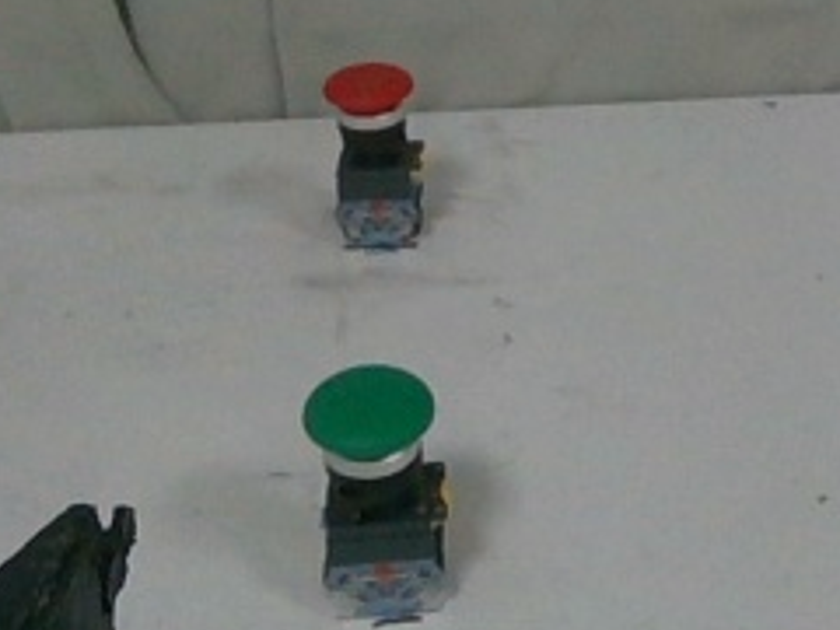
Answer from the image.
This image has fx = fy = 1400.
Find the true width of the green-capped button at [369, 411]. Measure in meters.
0.037 meters
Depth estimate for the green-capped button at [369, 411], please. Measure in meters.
0.405 meters
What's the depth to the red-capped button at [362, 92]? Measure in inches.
23.0 inches
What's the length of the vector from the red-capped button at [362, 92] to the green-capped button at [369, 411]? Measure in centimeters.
21.0 centimeters
